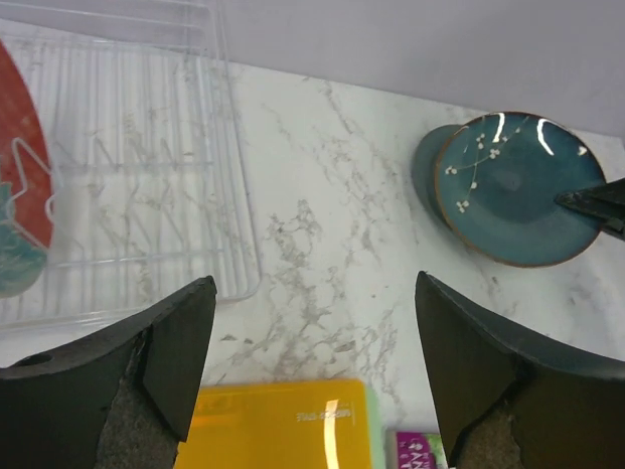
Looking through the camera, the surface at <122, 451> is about 3.2 in away.
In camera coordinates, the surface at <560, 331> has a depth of 20.4 in.
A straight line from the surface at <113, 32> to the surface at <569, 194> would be 24.5 in long.
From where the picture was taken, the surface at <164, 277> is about 16.1 in away.
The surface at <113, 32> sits 20.1 in from the camera.
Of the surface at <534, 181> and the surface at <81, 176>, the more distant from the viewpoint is the surface at <534, 181>.
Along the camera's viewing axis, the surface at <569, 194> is 19.4 in out.
